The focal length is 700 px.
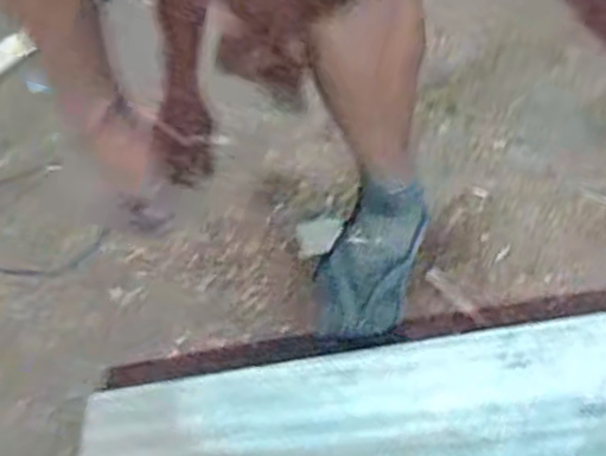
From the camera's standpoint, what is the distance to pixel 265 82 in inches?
45.22

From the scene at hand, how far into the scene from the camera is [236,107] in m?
1.128

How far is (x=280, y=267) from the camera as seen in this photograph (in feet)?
3.118

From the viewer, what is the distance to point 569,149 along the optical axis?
996 millimetres

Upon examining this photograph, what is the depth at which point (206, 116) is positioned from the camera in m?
1.131

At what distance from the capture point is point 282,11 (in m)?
1.198

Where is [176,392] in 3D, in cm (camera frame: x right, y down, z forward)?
(-14.1, 18.9, 80.8)

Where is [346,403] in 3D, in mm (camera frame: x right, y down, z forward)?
(48, 188, 734)

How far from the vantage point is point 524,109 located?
1.060m

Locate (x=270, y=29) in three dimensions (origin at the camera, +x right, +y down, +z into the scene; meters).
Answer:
(-0.041, -0.310, 1.188)

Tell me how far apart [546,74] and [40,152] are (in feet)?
2.590

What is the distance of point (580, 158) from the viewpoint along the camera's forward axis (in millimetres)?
978

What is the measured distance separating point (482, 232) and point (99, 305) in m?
0.518

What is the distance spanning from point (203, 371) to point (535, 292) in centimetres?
42.2

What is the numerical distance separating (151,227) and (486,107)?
52.5 cm

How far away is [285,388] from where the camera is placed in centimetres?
77.2
